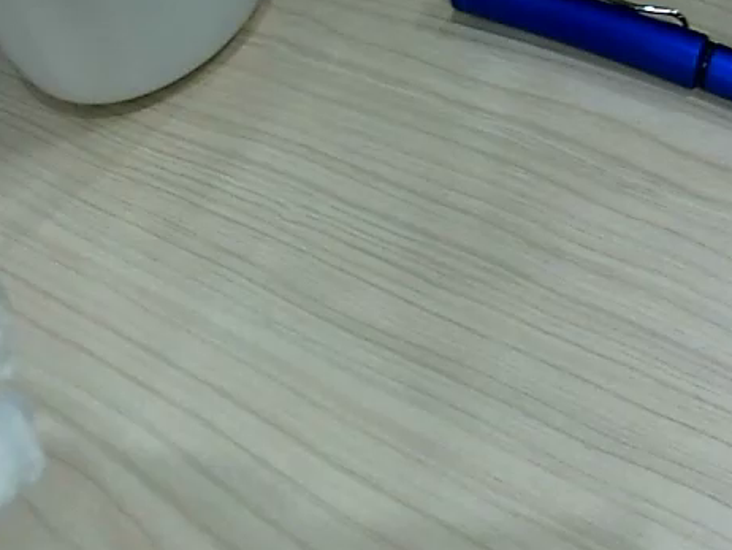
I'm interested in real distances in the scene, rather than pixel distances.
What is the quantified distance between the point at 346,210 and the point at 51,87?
0.09m

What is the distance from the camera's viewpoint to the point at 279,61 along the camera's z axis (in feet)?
0.76

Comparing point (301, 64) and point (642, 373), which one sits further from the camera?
point (301, 64)

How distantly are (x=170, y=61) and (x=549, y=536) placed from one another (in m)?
0.14

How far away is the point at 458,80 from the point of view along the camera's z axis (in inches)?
8.49

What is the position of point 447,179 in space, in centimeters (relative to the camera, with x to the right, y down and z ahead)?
(1.7, -2.0, 20.3)

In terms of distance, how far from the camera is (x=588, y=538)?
15.9cm

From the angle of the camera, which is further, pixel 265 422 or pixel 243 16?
pixel 243 16

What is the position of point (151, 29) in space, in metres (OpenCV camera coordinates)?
(-0.052, -0.058, 0.211)

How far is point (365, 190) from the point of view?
206mm

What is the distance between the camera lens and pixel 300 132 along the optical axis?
0.718 ft

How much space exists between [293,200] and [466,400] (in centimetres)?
6.2

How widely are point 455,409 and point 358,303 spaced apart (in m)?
0.03

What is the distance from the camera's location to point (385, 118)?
0.21 m

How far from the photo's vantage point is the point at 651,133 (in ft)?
0.64

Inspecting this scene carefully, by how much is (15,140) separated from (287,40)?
0.272ft

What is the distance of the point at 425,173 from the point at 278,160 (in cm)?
3.6

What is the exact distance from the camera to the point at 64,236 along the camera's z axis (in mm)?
223

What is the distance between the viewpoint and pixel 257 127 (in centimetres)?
22.3

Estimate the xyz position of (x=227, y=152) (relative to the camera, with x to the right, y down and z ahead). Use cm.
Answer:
(-3.3, -2.9, 22.2)
